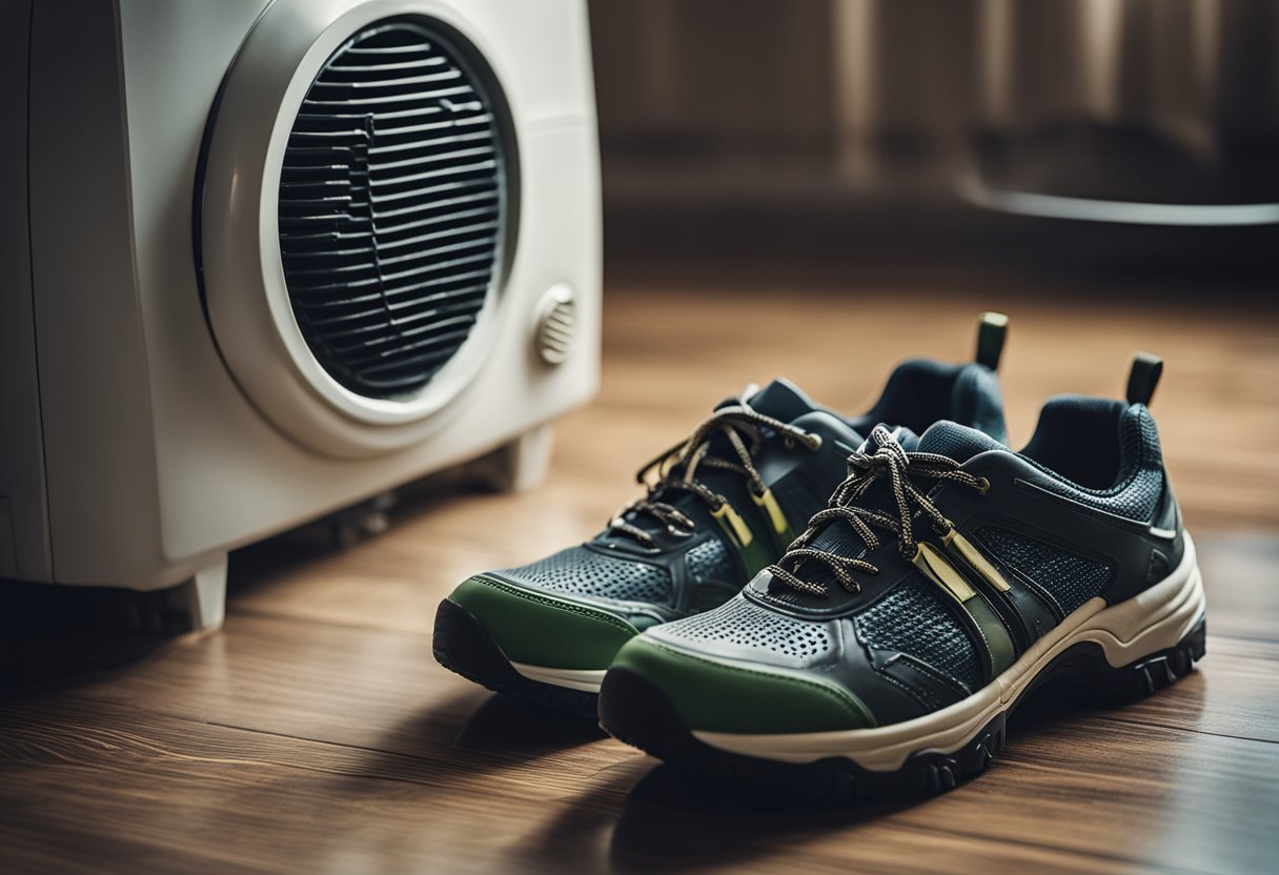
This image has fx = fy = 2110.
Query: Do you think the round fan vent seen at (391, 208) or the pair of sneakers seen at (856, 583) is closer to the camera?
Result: the pair of sneakers
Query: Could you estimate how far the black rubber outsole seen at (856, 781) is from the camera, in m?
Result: 0.756 m
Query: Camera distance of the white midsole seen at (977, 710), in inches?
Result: 30.7 in
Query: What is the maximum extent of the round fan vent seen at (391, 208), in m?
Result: 0.170 m
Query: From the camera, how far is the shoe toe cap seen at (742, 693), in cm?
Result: 74.3 cm
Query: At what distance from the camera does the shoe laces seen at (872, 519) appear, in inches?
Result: 31.3 in
